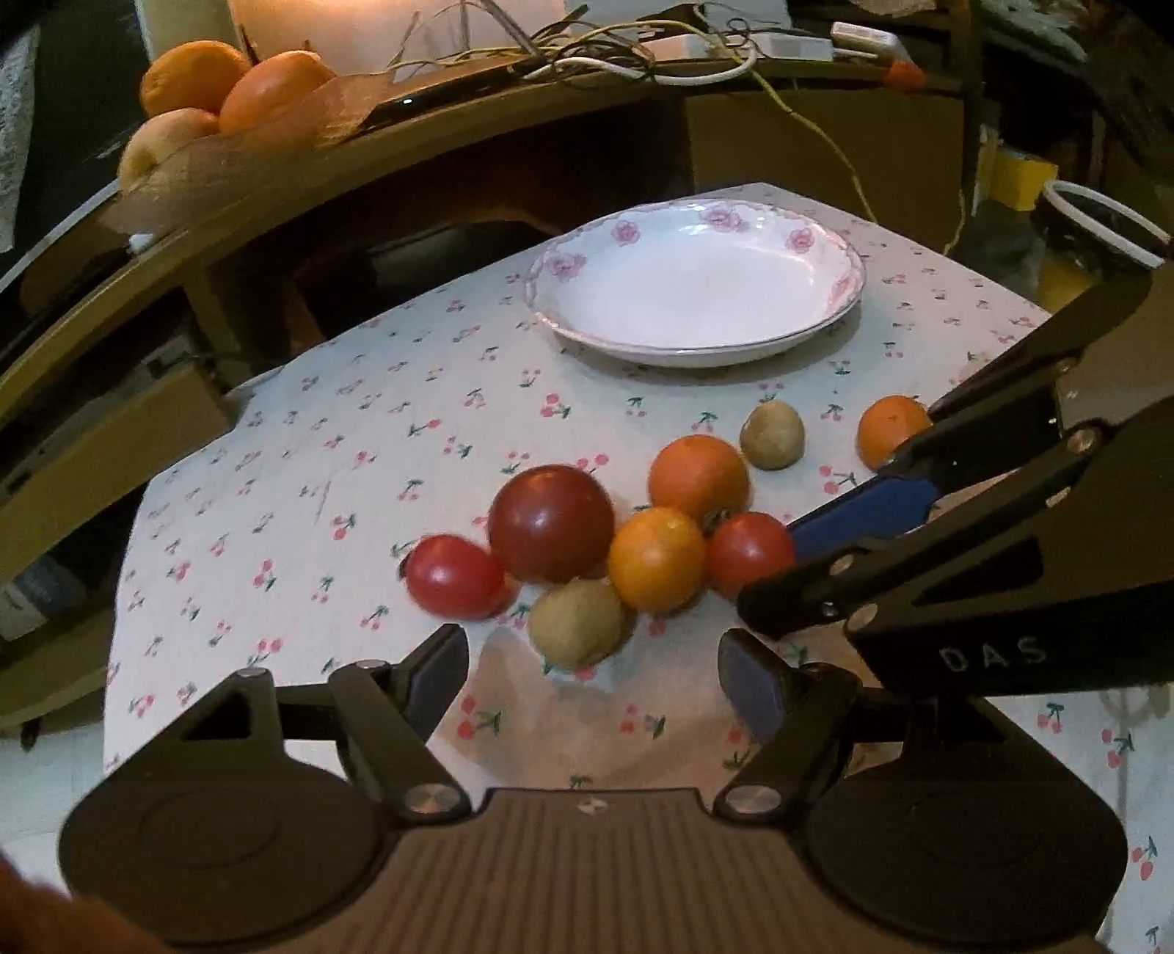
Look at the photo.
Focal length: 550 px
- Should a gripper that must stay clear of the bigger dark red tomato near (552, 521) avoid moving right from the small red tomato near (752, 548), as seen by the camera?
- No.
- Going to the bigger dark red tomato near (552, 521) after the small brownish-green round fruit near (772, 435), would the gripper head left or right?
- Left.
